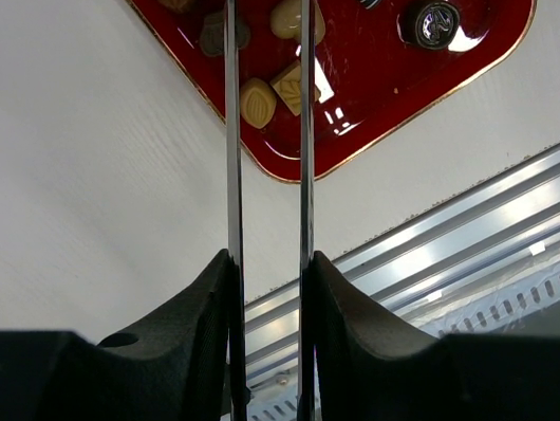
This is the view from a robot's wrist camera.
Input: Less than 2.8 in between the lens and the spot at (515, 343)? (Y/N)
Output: Y
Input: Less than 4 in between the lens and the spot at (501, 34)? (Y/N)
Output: N
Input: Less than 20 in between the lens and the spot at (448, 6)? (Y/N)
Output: Y
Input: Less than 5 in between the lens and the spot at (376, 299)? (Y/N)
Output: N
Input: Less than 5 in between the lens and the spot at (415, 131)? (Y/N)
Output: N
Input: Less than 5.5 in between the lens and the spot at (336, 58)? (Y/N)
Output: N
